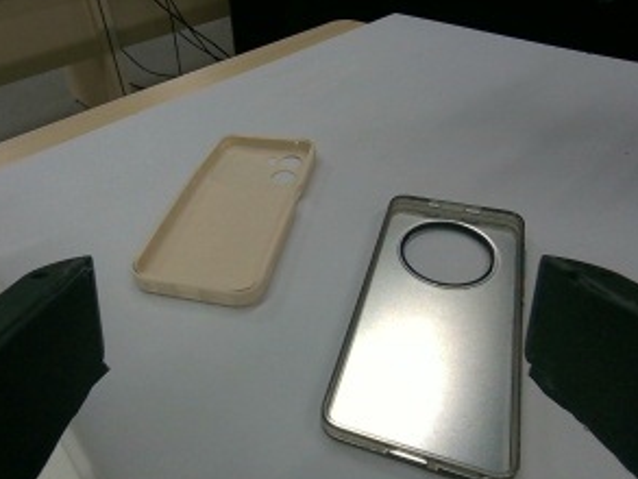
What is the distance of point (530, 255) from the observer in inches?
11.47

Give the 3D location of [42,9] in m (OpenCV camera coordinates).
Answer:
(-0.846, -0.704, 1.369)

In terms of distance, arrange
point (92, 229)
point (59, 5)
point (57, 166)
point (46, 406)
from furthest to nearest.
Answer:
point (59, 5) → point (57, 166) → point (92, 229) → point (46, 406)

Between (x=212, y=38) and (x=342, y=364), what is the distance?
6.313 feet

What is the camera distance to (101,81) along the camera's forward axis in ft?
5.567

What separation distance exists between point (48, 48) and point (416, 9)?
1132mm

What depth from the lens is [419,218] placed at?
31.9 cm

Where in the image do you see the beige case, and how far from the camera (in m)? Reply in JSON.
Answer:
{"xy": [229, 216], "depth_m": 0.319}

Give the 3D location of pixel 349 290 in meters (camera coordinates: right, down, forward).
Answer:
(0.016, 0.029, 0.270)

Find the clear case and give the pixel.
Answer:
(432, 340)

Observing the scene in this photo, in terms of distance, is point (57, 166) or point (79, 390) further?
point (57, 166)

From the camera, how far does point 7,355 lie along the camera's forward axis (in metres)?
0.060

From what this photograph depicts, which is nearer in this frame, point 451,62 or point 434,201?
point 434,201

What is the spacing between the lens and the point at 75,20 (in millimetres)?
1447

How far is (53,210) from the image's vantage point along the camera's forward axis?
328 millimetres

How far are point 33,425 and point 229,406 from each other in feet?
0.513

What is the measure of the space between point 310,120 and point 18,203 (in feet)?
0.815

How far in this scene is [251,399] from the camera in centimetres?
21.7

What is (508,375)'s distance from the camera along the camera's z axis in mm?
229
